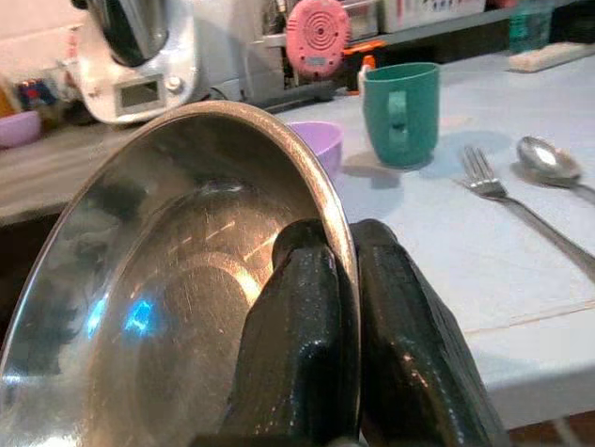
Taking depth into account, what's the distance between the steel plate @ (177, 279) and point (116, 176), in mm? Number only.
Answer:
49
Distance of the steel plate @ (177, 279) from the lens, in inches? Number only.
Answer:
6.4
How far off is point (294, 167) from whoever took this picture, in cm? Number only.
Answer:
10.2
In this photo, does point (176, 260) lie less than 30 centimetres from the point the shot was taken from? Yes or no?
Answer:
Yes.
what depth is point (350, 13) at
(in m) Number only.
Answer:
0.784
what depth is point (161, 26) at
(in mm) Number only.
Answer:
866
